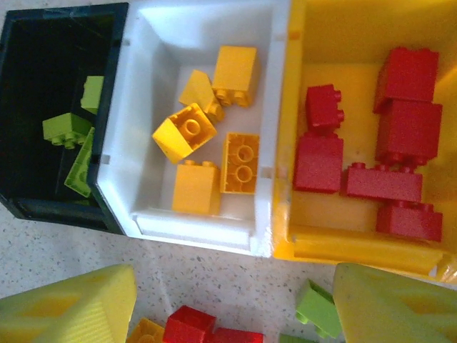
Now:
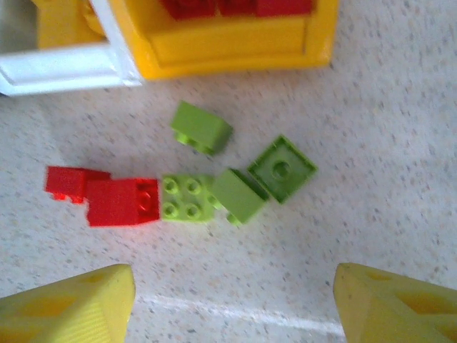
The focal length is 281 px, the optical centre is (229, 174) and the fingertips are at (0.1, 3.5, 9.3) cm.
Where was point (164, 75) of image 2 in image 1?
[293, 259]
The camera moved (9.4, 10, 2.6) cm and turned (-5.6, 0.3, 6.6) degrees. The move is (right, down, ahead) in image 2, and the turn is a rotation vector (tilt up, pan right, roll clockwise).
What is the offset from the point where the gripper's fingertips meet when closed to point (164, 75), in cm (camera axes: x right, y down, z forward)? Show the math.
Same point in image 1: (293, 259)
Lens distortion: small
With the camera's turn undone = (293, 259) rotated by (5.6, -0.3, -6.6) degrees = (298, 222)
Shift in y = 222 - 75 = 147 px
Pixels from centre = 222 - 174 = 48 px
Depth = (focal length · move down - pixels from centre · move ahead) / shift = (281 · 10 - 48 · 2.6) / 147 = (2810 - 124.8) / 147 = 2685.2 / 147 = 18.3 cm
Right of the camera = (x - centre x) · depth / focal length = (164 - 229) · 18.3 / 281 = -4.2 cm
Down from the camera = (y - centre y) · depth / focal length = (75 - 174) · 18.3 / 281 = -6.4 cm
From the fingertips = (right, down, depth) - fingertips = (-4.2, -6.4, 18.3) - (0.1, 3.5, 9.3) = (-4.3, -9.9, 9.0) cm
Would closing now pinch that exact spot? no
